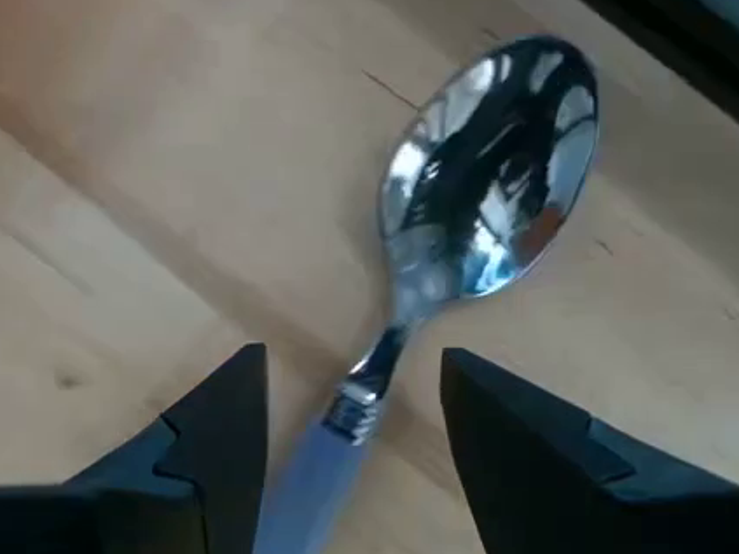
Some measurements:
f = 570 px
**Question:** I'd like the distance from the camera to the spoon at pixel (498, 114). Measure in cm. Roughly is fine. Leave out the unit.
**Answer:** 11

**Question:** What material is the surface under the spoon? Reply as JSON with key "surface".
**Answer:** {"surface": "wood"}

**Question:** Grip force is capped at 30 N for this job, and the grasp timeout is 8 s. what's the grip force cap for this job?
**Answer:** The grip force cap is 30 N.

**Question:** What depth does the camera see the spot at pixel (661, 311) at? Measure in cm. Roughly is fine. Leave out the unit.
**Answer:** 12

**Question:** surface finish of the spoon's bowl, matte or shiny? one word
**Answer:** Shiny

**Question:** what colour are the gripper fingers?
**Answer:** Black

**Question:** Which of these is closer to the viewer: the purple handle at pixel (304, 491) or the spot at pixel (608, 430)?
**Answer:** spot at pixel (608, 430)

